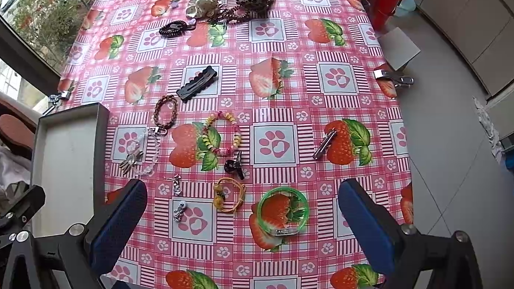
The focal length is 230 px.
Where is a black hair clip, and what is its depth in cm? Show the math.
Location: (207, 75)
Edges: (180, 98), (214, 70)
Apparent size = √((214 − 180)² + (98 − 70)²) = 44 px
Actual size ≈ 8.0 cm
Depth = focal length × actual size ÷ apparent size = 230 × 8.0 ÷ 44 = 41.8 cm
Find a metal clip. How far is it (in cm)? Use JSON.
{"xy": [332, 133], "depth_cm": 34.9}
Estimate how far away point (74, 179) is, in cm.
34.7
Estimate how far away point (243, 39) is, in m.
0.448
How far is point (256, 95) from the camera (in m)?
0.394
